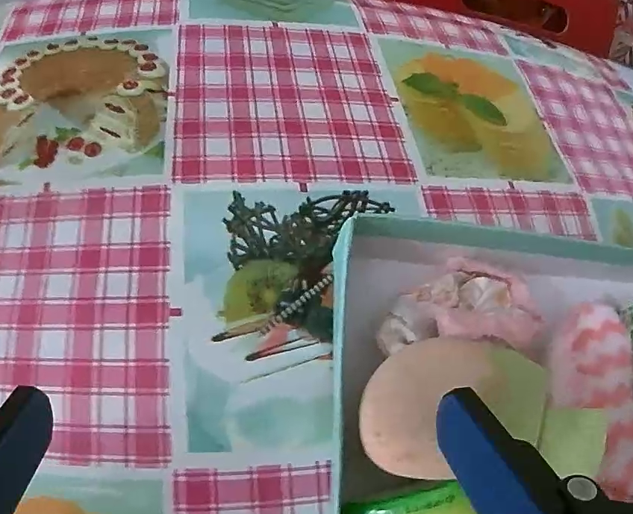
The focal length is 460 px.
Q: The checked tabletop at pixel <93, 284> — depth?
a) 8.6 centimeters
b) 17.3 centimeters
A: b)
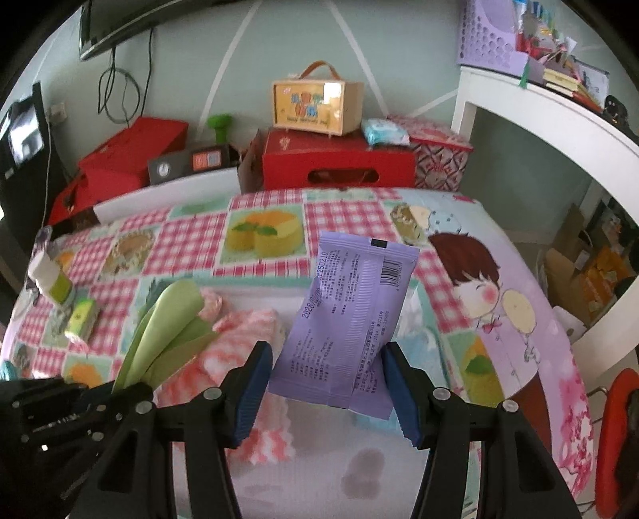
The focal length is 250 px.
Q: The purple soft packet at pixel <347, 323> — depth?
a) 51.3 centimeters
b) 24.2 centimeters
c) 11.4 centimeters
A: c)
